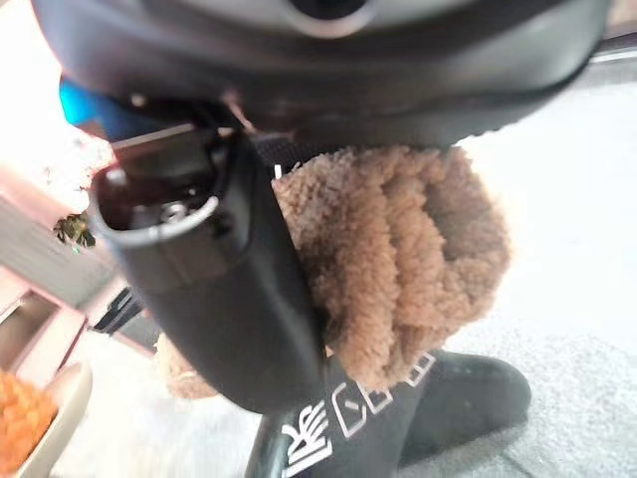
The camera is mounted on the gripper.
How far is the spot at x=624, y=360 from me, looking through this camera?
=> Around 0.348 m
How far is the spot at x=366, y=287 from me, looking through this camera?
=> Around 0.080 m
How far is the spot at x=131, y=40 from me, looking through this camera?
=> Around 0.044 m
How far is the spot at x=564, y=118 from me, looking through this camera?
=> Around 0.716 m
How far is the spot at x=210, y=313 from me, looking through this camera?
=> Around 0.063 m
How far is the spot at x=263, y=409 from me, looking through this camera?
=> Around 0.088 m
